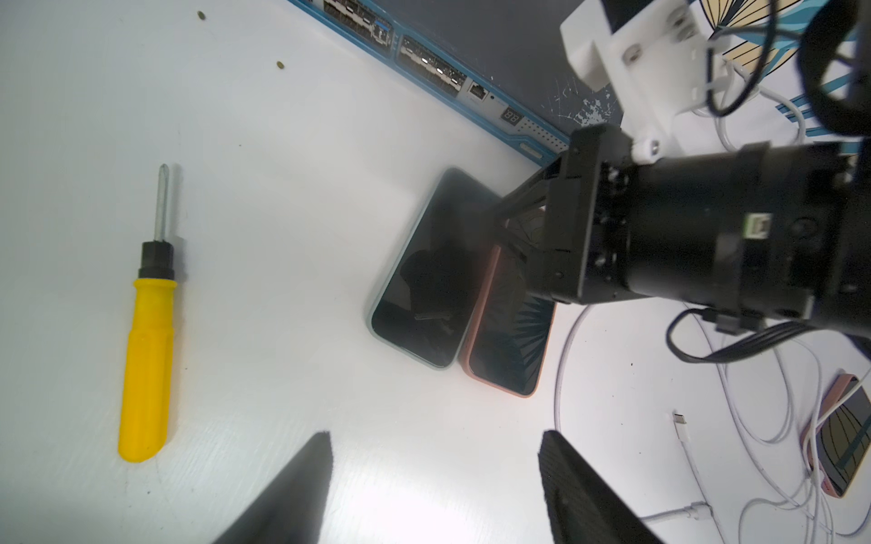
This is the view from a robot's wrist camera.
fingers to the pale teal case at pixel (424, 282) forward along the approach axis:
14.2 centimeters
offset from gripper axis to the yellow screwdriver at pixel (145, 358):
left by 16.0 centimeters, down by 2.9 centimeters
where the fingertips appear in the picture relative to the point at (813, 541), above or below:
above
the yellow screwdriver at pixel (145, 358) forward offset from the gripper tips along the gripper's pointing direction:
6.7 centimeters
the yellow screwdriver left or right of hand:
left
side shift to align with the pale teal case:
left by 0.7 centimeters
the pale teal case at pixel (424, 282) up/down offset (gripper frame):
down by 2.6 centimeters
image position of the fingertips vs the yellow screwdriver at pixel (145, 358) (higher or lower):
lower
